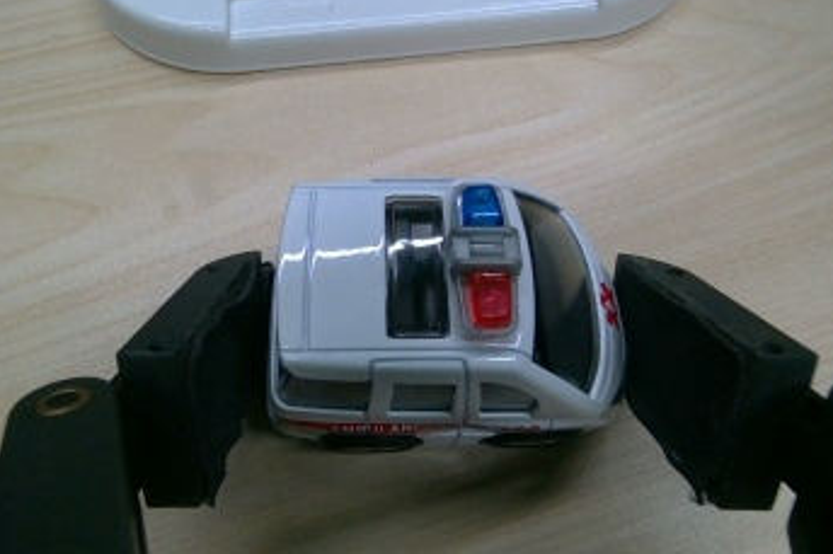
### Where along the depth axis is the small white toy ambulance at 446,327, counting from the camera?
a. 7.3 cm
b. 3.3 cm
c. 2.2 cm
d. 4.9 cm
a

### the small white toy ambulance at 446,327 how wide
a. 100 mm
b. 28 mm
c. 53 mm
c

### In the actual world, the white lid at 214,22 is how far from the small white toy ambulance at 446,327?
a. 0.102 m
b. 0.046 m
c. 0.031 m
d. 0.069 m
a

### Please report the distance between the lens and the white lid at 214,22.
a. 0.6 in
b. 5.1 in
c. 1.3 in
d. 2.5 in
b

